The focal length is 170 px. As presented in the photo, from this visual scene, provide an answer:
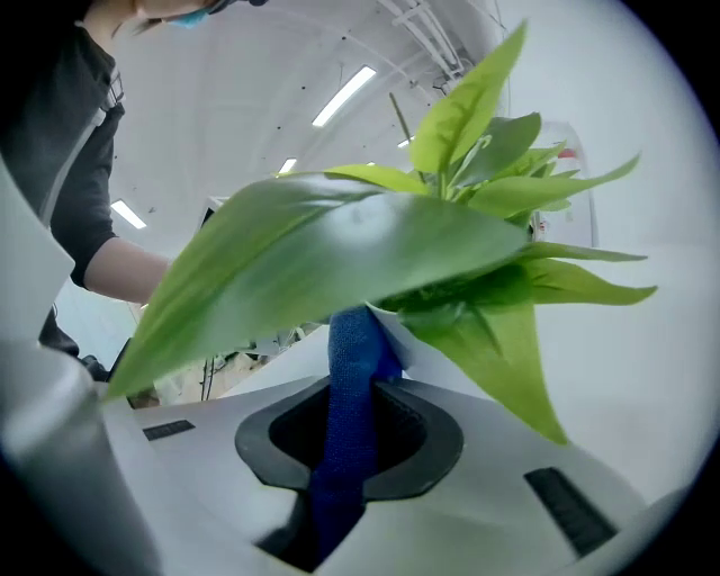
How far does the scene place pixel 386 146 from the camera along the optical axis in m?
4.139

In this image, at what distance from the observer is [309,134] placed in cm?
296.3

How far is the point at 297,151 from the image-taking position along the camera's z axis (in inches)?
133.77

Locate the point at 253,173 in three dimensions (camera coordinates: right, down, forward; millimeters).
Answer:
(-2705, -2997, 3561)

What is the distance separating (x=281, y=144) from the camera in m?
2.982

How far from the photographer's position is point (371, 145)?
3975mm

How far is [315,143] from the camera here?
3325 mm

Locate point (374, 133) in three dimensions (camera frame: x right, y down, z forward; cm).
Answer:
(42.7, -394.6, 344.6)

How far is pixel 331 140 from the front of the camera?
11.043ft

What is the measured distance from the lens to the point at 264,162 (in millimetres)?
3342

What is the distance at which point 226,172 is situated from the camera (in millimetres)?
3041

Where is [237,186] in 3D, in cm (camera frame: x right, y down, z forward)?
(-328.4, -281.7, 371.8)
